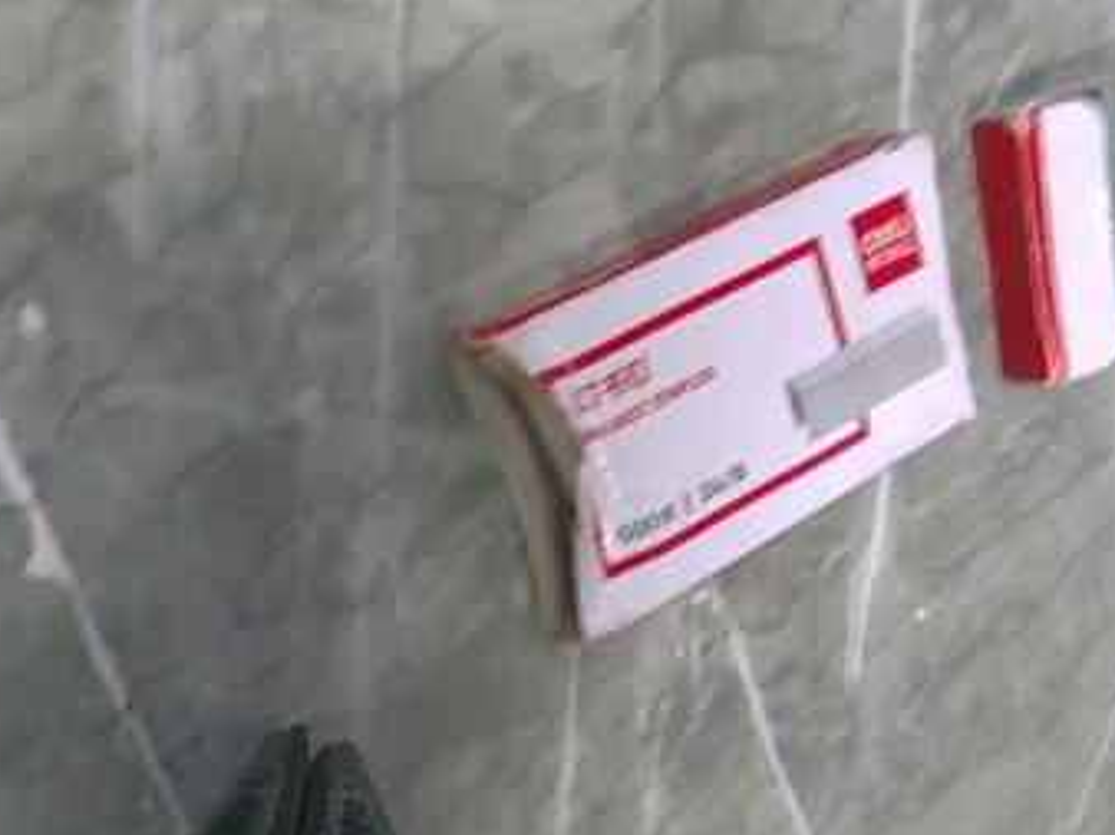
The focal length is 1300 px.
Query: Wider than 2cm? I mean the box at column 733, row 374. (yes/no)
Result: yes
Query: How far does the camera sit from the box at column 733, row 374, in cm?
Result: Around 15.5cm.
